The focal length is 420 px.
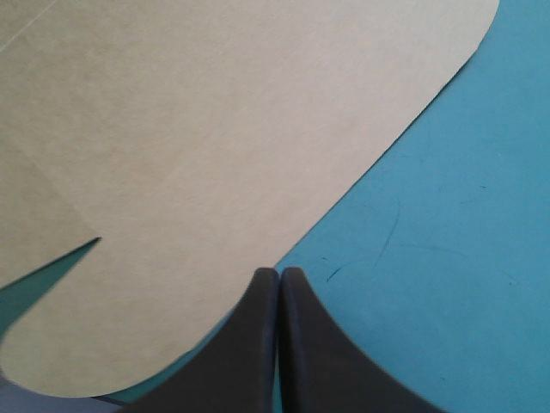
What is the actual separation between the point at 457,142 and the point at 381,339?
0.145m

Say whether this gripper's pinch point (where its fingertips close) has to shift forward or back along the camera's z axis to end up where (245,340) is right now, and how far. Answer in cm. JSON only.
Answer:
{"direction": "back", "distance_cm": 4.1}

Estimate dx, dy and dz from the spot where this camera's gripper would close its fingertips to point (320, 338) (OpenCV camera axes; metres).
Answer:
(0.008, -0.003, -0.040)

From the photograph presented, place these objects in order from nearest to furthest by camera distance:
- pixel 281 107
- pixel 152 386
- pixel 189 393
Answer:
1. pixel 189 393
2. pixel 152 386
3. pixel 281 107

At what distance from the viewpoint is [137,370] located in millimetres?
265

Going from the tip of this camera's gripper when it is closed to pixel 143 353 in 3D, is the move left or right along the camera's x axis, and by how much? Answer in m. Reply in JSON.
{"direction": "left", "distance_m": 0.083}

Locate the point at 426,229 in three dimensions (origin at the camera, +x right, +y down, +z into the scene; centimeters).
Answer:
(10.2, 2.8, 28.4)

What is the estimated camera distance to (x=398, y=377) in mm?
257

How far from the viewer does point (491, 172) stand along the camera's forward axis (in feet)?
0.963

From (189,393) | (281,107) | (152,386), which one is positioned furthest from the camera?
(281,107)

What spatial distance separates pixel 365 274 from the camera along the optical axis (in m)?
0.276

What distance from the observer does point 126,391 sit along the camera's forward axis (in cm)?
26.2

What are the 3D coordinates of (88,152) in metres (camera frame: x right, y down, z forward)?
(-0.136, -0.025, 0.313)

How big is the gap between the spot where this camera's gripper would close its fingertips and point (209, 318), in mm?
164

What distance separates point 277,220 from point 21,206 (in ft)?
0.597

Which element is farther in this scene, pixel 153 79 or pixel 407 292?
pixel 153 79

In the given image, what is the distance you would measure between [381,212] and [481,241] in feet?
0.216

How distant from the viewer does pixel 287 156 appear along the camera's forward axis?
304 mm

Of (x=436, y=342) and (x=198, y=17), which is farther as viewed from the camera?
(x=198, y=17)

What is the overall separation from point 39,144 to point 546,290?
0.362m

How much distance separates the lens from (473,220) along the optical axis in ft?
0.933

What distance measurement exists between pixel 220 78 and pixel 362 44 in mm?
112

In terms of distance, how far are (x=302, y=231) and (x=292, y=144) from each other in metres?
0.064

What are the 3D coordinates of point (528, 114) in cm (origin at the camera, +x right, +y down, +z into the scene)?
(18.1, -5.1, 30.5)

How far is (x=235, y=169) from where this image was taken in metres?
0.303

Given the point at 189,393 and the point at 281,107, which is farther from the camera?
the point at 281,107

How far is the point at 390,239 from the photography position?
0.927 feet
